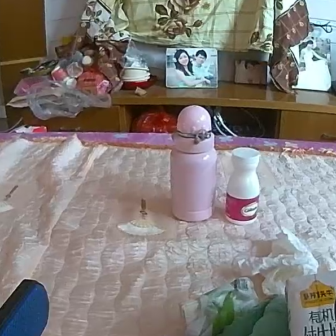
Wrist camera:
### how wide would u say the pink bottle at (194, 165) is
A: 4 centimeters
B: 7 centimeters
B

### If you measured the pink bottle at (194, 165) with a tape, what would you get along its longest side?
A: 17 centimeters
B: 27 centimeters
A

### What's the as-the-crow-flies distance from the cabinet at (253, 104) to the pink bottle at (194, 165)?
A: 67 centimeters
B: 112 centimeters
B

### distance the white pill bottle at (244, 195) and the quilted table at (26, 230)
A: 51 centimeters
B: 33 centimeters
B

